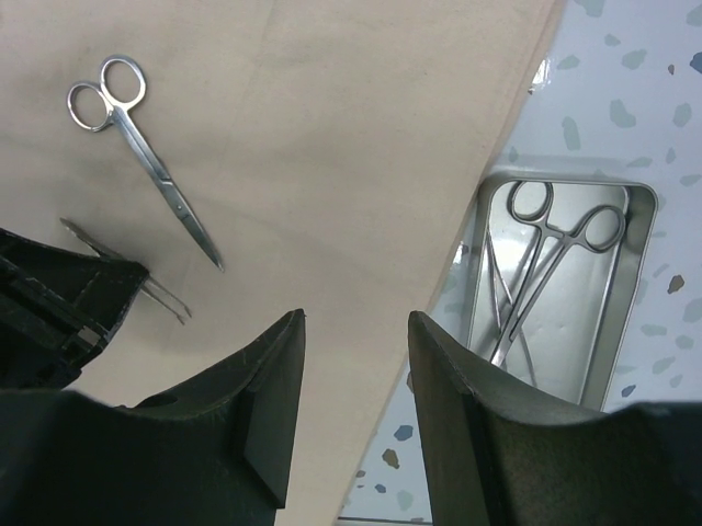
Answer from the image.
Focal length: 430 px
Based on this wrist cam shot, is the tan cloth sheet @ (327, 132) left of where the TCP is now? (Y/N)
Y
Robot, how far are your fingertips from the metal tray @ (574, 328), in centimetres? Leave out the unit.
19.0
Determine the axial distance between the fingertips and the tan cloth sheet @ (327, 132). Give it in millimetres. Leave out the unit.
136
